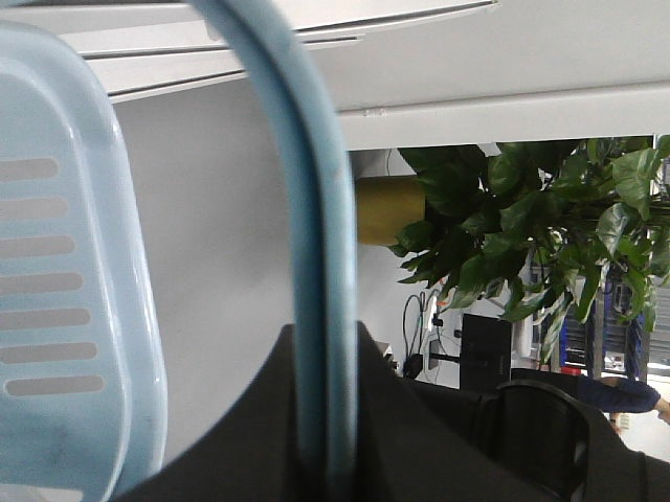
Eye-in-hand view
| the surface at column 460, row 156 depth (from camera) | 1.69 m. |
| depth at the surface at column 160, row 129 | 1.20 m. |
| spatial distance the surface at column 460, row 156 to the surface at column 309, row 146 | 1.69 m. |
